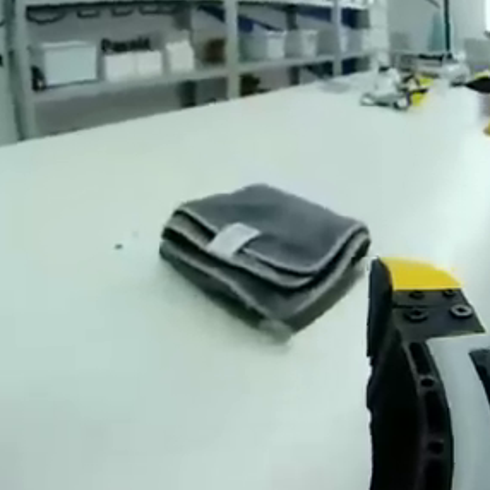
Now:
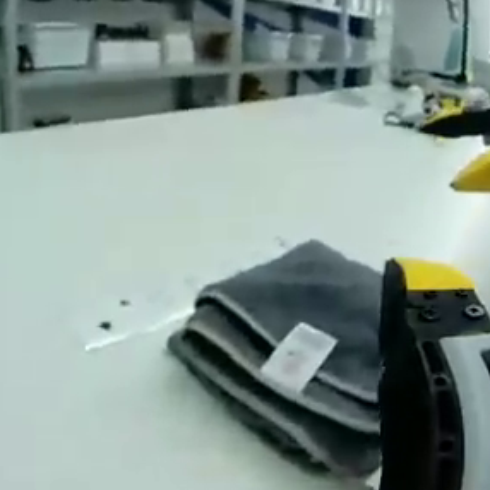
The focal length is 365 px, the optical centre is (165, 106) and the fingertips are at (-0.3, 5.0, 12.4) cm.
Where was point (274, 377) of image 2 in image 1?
[216, 249]
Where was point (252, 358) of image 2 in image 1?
[204, 241]
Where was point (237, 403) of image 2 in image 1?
[196, 272]
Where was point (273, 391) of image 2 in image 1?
[214, 257]
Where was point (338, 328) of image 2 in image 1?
[264, 226]
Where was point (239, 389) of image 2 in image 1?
[194, 261]
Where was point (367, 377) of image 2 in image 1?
[281, 254]
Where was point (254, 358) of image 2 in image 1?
[205, 241]
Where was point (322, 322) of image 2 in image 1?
[255, 223]
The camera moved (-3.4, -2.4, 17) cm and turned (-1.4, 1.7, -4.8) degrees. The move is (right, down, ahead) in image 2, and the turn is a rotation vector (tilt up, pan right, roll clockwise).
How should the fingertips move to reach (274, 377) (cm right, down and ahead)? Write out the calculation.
Match in image 1: (216, 249)
Lens distortion: too large to triangulate
Depth by eye ≈ 15.7 cm
Right of the camera ≈ 6.2 cm
Down from the camera ≈ 15.4 cm
Offset = (right, down, depth) − fingertips = (6.2, 15.4, 15.7) − (-0.3, 5.0, 12.4) = (6.5, 10.4, 3.3) cm
Between the fingers? no
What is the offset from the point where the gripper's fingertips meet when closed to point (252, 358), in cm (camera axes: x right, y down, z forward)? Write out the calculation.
Match in image 1: (204, 241)
Lens distortion: too large to triangulate
Depth by eye ≈ 17.3 cm
Right of the camera ≈ 5.2 cm
Down from the camera ≈ 15.0 cm
Offset = (right, down, depth) − fingertips = (5.2, 15.0, 17.3) − (-0.3, 5.0, 12.4) = (5.5, 10.0, 4.9) cm
Between the fingers? no
